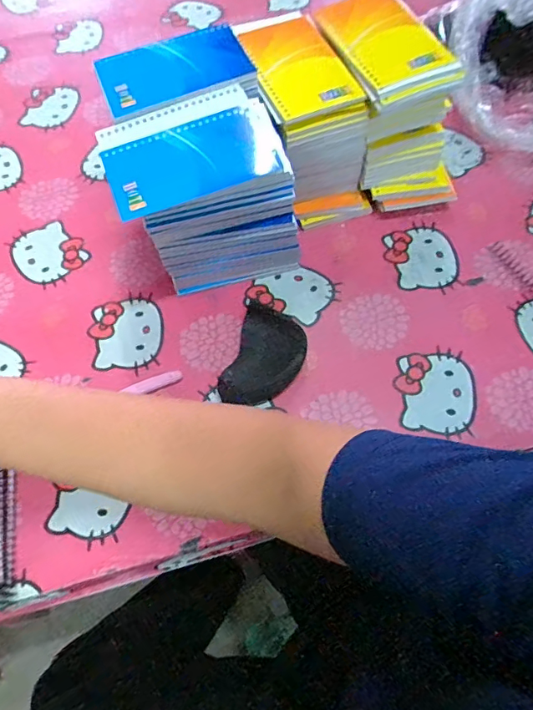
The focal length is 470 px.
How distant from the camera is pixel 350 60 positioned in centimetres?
43.1

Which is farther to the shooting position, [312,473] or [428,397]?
[428,397]

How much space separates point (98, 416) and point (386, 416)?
0.267m

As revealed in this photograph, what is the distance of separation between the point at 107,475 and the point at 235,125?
0.300m

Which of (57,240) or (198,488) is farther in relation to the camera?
(57,240)

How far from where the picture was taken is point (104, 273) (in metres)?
0.512

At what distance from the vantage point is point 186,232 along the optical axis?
0.428m

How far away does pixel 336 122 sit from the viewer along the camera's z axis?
44.7 cm

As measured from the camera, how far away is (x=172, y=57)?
1.408ft

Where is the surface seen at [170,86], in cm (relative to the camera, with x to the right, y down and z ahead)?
(-8.4, -23.6, 41.6)

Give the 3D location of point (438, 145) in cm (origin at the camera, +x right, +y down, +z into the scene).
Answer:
(17.5, -21.3, 48.3)

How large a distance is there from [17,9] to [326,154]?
24.09 inches

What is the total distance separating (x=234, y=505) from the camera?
0.951 ft

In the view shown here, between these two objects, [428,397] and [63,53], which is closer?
[428,397]

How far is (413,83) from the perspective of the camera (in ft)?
1.463

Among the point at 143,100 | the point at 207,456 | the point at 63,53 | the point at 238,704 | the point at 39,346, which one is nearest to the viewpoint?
the point at 207,456

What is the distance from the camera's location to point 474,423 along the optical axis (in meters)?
0.435

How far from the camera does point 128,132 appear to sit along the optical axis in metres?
0.404

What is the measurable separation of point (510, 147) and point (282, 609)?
60.1 centimetres

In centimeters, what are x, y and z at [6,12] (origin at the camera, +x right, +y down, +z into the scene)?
(-40.0, -52.7, 73.0)

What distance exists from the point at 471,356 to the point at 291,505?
0.860 ft

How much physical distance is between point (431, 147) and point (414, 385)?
0.248m

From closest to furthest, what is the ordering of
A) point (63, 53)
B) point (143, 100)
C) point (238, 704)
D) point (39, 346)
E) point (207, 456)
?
1. point (207, 456)
2. point (143, 100)
3. point (39, 346)
4. point (238, 704)
5. point (63, 53)
